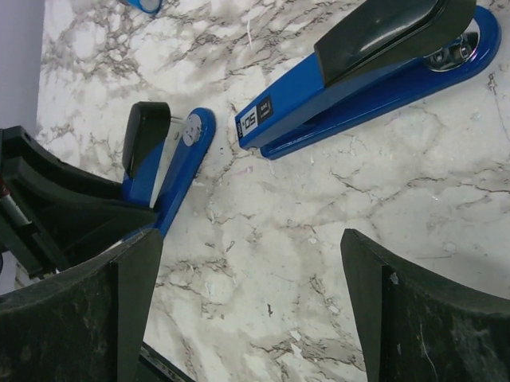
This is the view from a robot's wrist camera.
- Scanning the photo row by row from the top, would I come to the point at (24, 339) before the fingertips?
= no
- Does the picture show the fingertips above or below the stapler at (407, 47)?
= below
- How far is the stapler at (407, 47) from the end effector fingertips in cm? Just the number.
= 10.3
